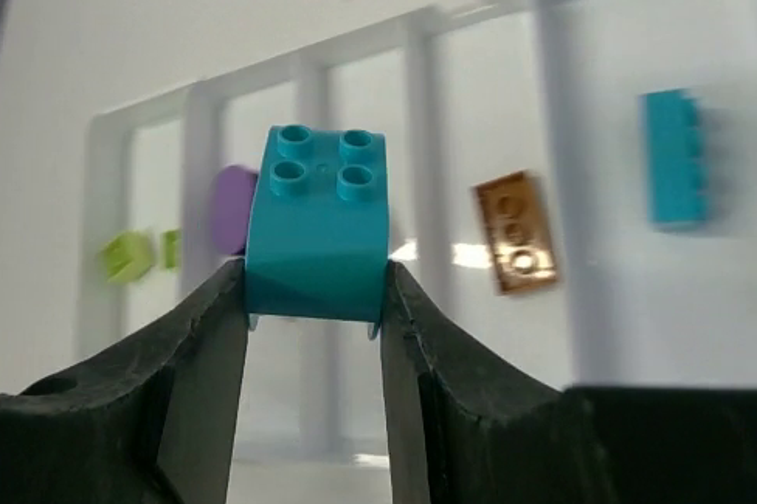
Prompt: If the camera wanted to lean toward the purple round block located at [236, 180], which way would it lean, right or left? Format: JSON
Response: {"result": "left"}

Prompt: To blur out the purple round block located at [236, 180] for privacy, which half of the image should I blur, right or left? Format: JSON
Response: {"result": "left"}

